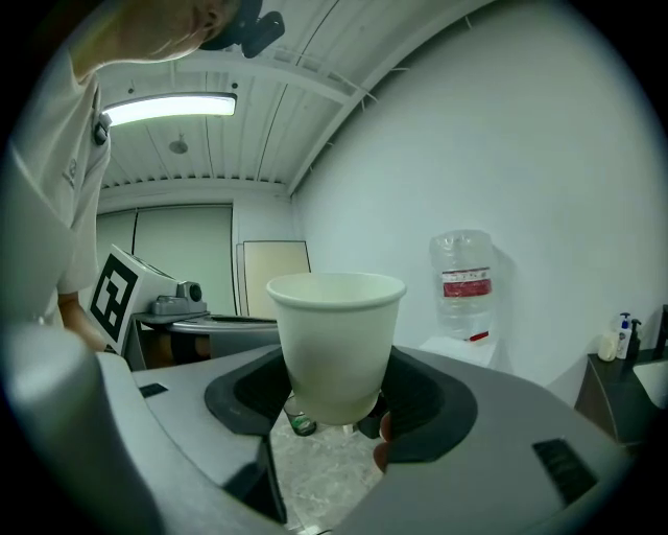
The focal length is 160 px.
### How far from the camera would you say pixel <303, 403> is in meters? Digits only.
0.08

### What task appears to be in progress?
Gripping and holding a cup.

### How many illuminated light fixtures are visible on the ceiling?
There is one illuminated light fixture visible on the ceiling.

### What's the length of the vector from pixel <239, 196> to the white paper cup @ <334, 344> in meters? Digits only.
2.93

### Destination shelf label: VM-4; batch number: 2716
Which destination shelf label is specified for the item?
The specified destination shelf label is VM-4.

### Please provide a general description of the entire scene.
A white cup is held between the dark jaws of a gripper in a room with pale walls and a white ridged ceiling. A large clear water bottle with a red and white label stands near the right-hand wall, with several pump bottles on a dark counter farther right. On the left, a person in a light-coloured top is partly visible beside a black-and-white patterned marker.

